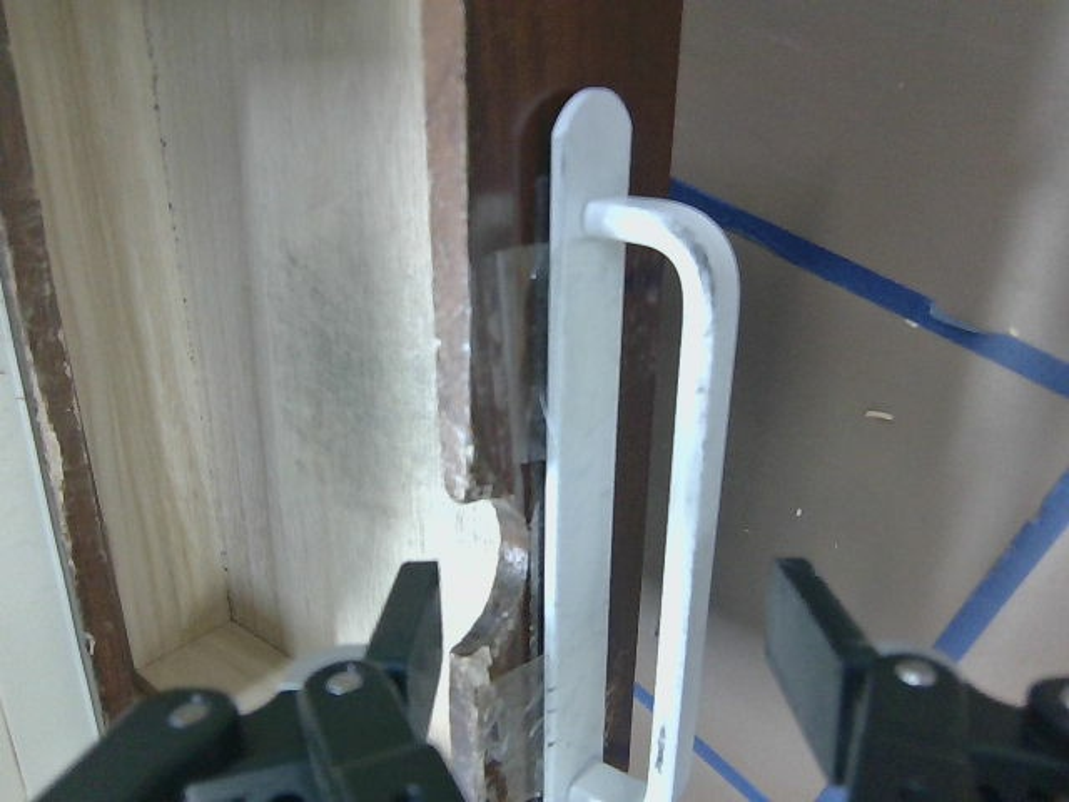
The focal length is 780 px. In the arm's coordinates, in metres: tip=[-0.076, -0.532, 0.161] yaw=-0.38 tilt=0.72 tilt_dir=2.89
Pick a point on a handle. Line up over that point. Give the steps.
Handle: pixel (692, 436)
Spot straight below the gripper: (661, 550)
Gap right in the picture: about 0.009 m
Gap up in the picture: about 0.029 m
Picture right, in the arm's axes = (cos(yaw), sin(yaw)) = (cos(-0.38), sin(-0.38)) = (0.929, -0.371)
Picture up, in the arm's axes = (-sin(yaw), cos(yaw)) = (0.371, 0.929)
Move = gap right * picture right + gap up * picture up = 0.009 * (0.929, -0.371) + 0.029 * (0.371, 0.929) = (0.019, 0.024) m
Target = tip + move = (-0.076, -0.532) + (0.019, 0.024) = (-0.057, -0.508) m
Distance to move = sqrt(0.019^2 + 0.024^2) = 0.031 m
Lined up to begin with (within 0.02 m)? 0.031 >= 0.02, so no
